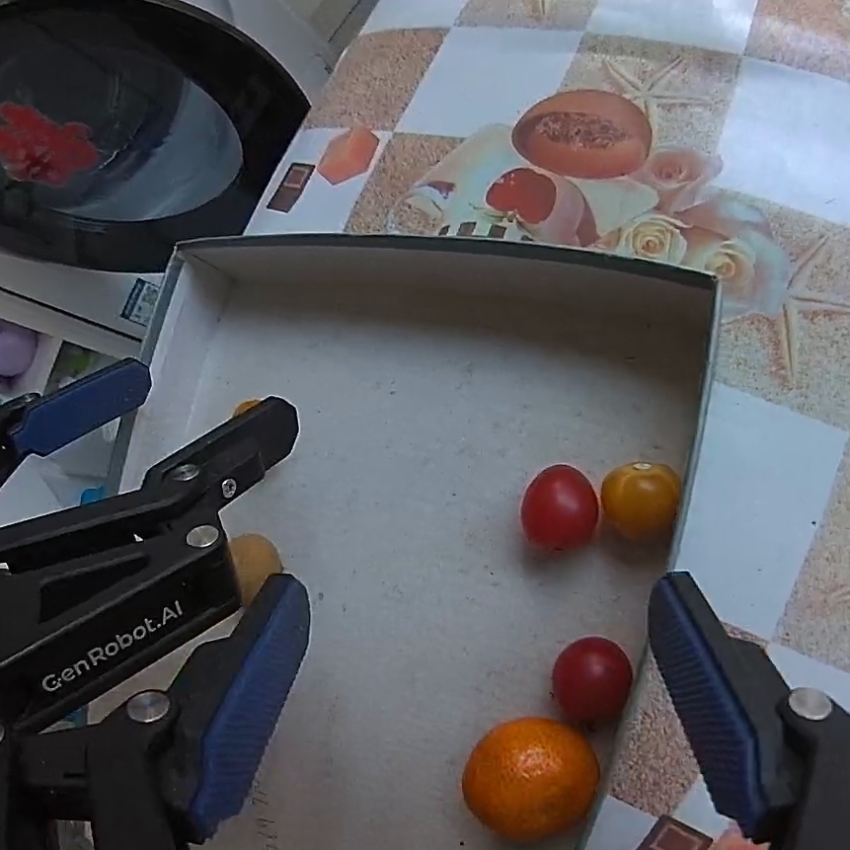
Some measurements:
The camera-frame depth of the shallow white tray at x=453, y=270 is 18.4 cm.
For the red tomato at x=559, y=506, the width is 2.2 cm.
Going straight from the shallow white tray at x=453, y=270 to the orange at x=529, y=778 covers 14.7 cm.
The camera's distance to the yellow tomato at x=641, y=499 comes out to 15.0 cm.
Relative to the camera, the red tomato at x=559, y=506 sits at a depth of 15.7 cm.
